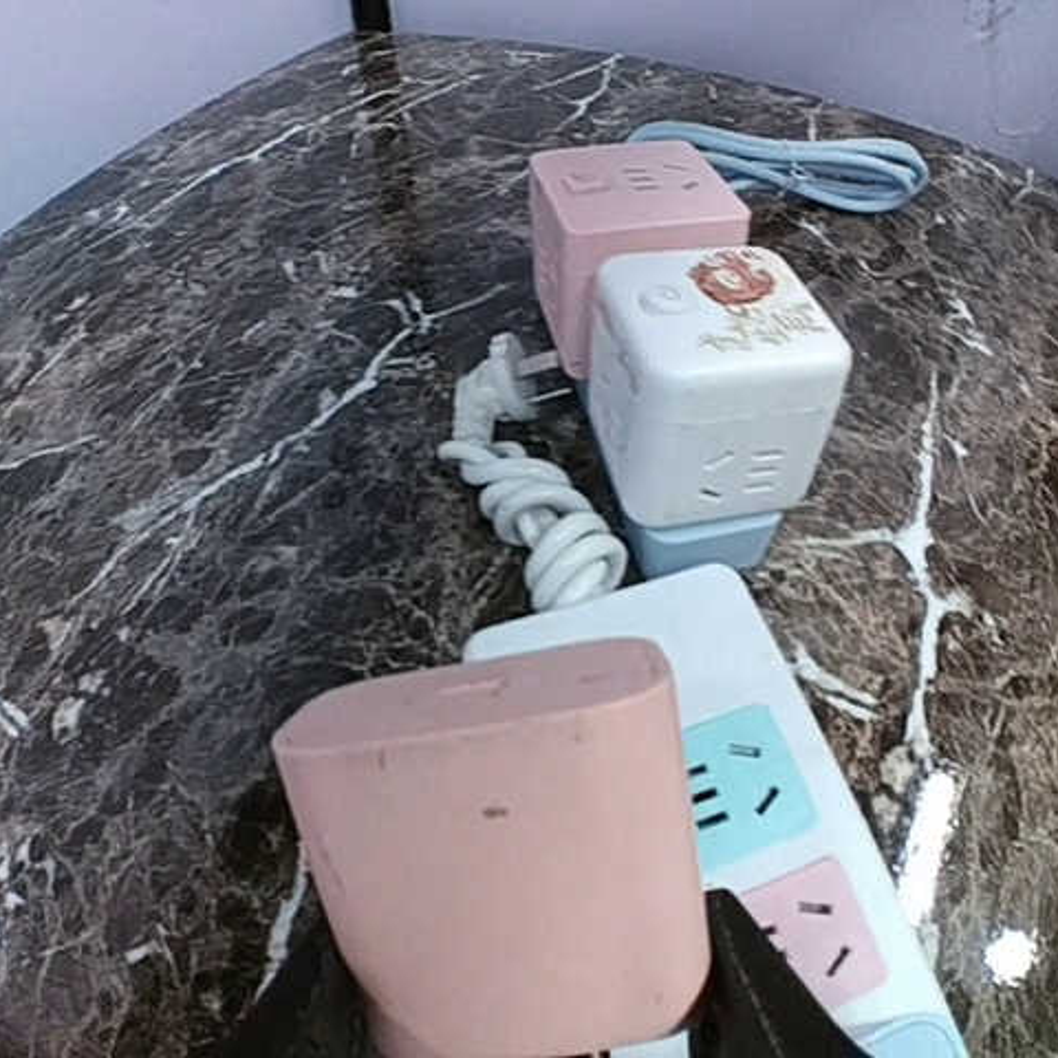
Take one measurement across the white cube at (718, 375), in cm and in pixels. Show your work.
Actual span ≈ 7.5 cm
Opposite edges: (710, 249), (727, 517)
Span in pixels = √((727 - 710)² + (517 - 249)²) = 269 px
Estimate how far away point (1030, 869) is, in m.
0.168
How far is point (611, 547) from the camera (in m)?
0.210
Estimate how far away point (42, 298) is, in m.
0.366
